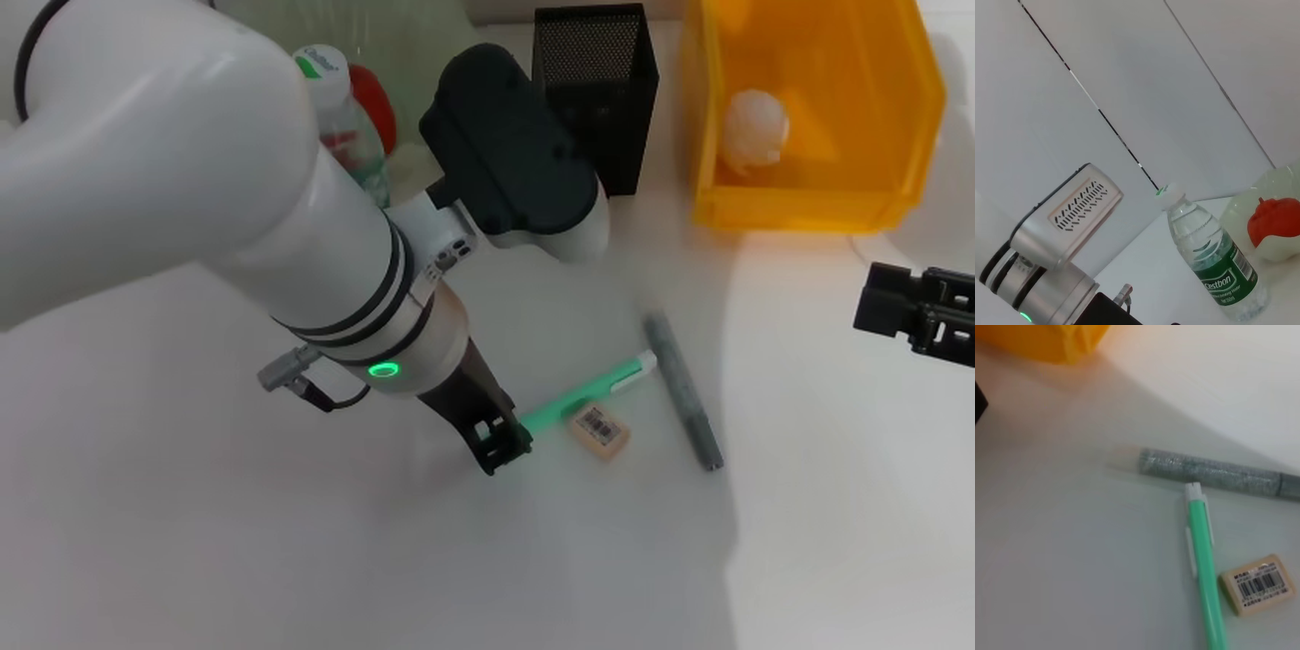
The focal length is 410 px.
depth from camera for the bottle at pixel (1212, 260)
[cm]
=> I'd say 45.1cm.
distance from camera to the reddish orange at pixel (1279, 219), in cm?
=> 51.4cm.
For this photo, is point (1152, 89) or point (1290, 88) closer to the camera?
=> Point (1290, 88) is in front.
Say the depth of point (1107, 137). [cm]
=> The camera is 101.3cm from point (1107, 137).
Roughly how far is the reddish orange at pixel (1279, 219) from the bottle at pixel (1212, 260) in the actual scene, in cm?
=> It's about 12.2cm.
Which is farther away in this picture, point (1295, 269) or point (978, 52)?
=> The more distant is point (978, 52).
